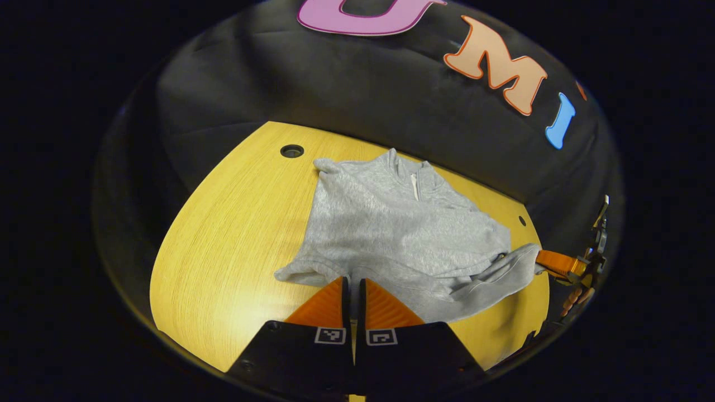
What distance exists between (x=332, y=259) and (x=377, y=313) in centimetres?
12.4

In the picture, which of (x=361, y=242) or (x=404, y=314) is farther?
(x=361, y=242)

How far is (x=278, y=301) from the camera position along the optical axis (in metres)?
0.176

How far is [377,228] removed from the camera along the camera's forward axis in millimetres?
235

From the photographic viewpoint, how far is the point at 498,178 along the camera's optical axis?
0.450m

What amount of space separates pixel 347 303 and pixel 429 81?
1.504 ft

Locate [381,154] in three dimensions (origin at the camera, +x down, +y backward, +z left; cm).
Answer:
(-13.2, -41.1, -5.8)

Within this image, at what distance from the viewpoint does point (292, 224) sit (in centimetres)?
25.5

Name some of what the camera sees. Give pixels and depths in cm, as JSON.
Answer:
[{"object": "yellow table", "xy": [223, 234], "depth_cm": 20.9}]

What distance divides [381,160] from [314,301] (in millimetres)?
356

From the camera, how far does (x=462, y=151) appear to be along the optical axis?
414 mm

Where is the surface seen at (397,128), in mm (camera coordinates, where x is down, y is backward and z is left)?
(-215, -405, -102)

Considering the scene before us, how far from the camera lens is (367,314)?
8.9cm

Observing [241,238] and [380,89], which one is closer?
[241,238]

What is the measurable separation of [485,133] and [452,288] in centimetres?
43.8

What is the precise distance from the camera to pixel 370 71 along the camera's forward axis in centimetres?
28.9

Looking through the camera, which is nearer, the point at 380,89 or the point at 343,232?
the point at 343,232

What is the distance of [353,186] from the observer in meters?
0.257
